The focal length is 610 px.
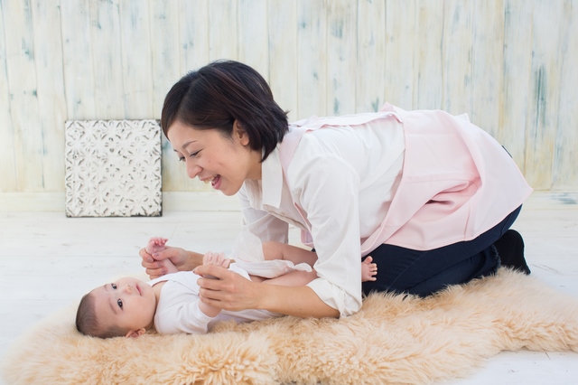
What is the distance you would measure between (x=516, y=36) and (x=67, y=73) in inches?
94.8

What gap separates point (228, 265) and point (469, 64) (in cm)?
221

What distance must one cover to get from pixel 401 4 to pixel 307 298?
7.15 feet

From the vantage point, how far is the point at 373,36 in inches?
127

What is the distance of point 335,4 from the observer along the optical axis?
3201mm

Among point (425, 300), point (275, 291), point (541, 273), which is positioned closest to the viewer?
point (275, 291)

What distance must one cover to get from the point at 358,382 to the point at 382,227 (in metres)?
0.46

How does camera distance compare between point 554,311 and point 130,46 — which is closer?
point 554,311

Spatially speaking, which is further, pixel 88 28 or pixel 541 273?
pixel 88 28

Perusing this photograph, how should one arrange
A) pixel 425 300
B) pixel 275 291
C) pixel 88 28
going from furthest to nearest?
pixel 88 28, pixel 425 300, pixel 275 291

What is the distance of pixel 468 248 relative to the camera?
1.77 m

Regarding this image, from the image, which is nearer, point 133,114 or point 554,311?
point 554,311

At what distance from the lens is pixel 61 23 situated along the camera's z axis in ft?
10.7

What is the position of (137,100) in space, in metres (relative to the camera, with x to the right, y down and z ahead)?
(-0.82, -0.50, 3.32)

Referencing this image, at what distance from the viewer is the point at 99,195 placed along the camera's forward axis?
3.30 metres

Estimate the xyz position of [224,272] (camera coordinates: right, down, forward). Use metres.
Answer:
(-0.15, 0.18, 1.41)

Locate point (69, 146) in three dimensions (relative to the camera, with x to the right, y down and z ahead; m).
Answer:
(-1.19, -0.25, 3.30)

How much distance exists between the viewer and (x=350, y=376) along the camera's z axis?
138 centimetres

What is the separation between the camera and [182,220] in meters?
3.19

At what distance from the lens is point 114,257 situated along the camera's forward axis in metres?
2.55

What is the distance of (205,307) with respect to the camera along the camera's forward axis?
4.97ft

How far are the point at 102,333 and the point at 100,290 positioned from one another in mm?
111

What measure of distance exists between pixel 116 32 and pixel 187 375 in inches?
94.5
